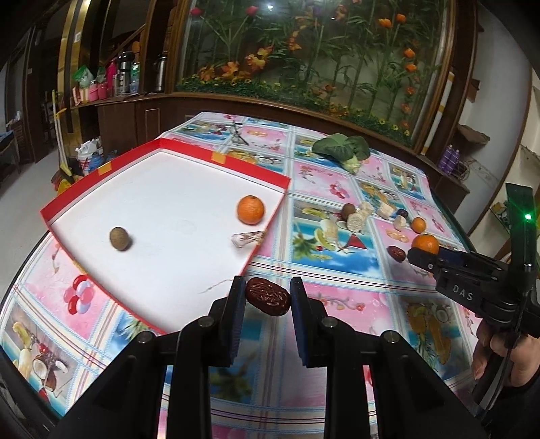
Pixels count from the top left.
camera to the spot at (x=328, y=287) distance pls Answer: Approx. 20.3 cm
nearer the camera? the spot at (x=355, y=118) or the spot at (x=240, y=355) Answer: The spot at (x=240, y=355)
How far does the camera sit from the spot at (x=351, y=266)? Answer: Approx. 23.0 cm
Can you measure the spot at (x=351, y=266) to the spot at (x=355, y=118)? Answer: Approx. 124.5 cm
distance from camera to the spot at (x=317, y=401)? Answer: Approx. 11.5 cm
